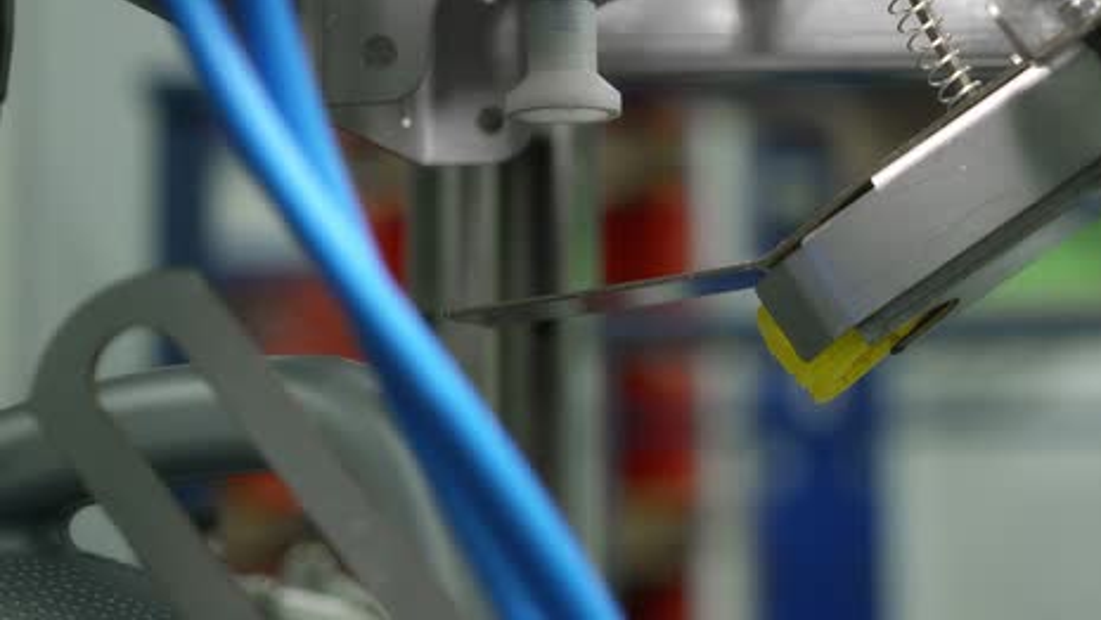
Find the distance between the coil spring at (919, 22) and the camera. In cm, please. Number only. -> 66.8
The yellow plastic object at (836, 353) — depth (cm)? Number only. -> 64.0
